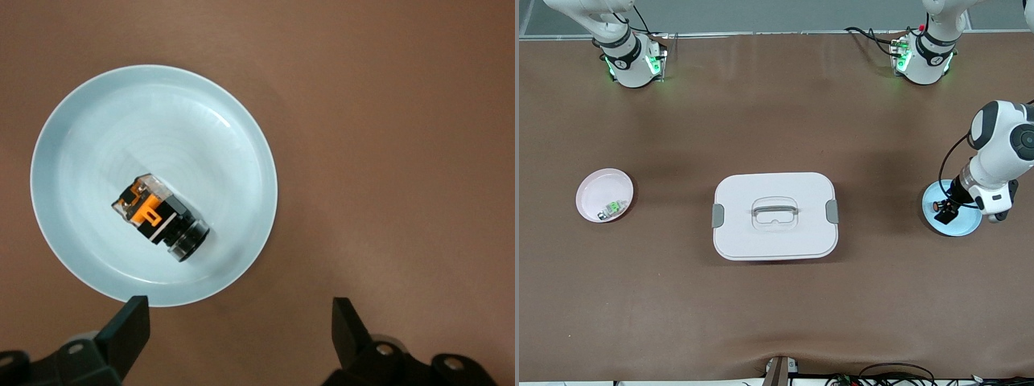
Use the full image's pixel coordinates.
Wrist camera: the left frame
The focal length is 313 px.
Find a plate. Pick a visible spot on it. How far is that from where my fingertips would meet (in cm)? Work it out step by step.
Where the fingertips would meet: pixel (240, 314), depth ≈ 16.4 cm
Plate: pixel (90, 130), depth ≈ 24.1 cm
Ahead = object depth - fingertip depth = 24.1 - 16.4 = 7.7 cm
Right of the fingertips ≈ -12.2 cm
Down from the fingertips ≈ -11.4 cm
Total distance = √(ahead² + right² + down²) = √(7.7² + (-12.2)² + (-11.4)²) = 18.4 cm
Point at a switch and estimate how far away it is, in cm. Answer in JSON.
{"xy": [157, 216], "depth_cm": 22.1}
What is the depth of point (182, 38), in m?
0.238
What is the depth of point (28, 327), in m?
0.266
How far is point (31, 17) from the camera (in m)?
0.231
